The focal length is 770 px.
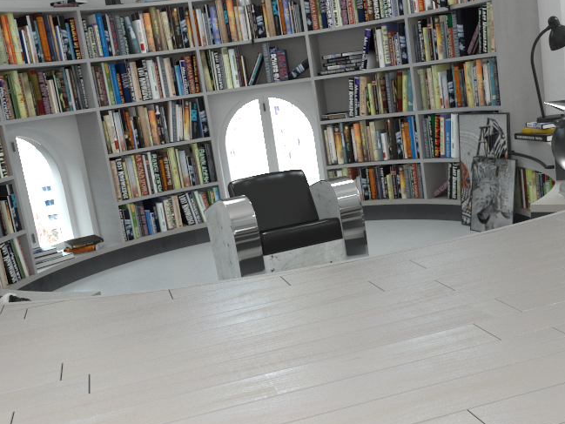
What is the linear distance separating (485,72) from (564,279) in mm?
3912

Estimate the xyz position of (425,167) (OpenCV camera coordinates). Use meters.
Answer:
(1.18, -0.37, 6.31)

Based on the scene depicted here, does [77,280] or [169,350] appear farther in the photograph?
[77,280]

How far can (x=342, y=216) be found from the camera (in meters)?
4.64

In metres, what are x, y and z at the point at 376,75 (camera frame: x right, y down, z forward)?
(0.79, -1.14, 6.45)

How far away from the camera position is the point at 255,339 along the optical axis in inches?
74.3

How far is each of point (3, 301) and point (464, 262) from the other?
6.68 feet

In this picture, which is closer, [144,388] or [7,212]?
[144,388]

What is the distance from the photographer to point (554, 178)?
14.8 ft

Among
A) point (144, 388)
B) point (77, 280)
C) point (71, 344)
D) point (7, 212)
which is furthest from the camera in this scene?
point (77, 280)

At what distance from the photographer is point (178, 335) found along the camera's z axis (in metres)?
2.02

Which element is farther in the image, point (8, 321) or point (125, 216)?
point (125, 216)

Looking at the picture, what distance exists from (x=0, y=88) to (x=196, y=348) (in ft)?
14.0

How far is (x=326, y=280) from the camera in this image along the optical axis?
232 cm

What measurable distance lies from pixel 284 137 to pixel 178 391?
30.8m

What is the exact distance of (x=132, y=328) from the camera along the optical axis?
2140 millimetres

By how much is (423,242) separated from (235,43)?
2.42 metres

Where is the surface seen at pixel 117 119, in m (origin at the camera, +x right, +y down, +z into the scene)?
(-1.33, -0.75, 6.39)

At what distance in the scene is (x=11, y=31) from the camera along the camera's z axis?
5.73 m

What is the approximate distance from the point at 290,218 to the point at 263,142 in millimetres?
27146

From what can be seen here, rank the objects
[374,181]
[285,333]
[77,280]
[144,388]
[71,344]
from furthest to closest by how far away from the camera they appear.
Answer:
[374,181] → [77,280] → [71,344] → [285,333] → [144,388]

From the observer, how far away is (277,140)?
3215 centimetres

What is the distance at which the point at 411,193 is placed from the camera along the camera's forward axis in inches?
255
